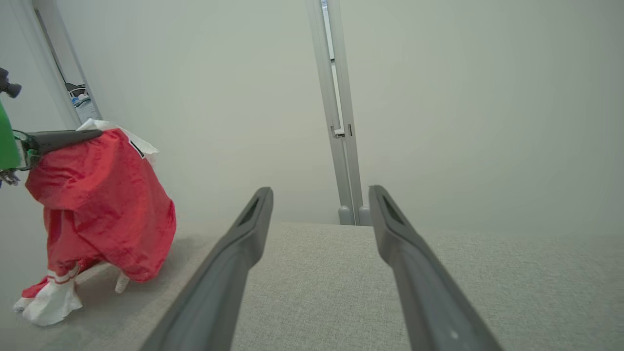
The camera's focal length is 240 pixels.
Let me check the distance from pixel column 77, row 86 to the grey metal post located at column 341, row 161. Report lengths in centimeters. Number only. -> 121.3
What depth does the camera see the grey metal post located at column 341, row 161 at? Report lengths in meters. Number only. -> 0.738
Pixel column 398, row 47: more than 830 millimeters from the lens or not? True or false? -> false
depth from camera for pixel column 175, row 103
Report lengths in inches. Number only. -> 34.3
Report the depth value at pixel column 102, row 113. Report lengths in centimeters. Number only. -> 102.7
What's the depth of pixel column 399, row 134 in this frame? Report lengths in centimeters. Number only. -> 65.1
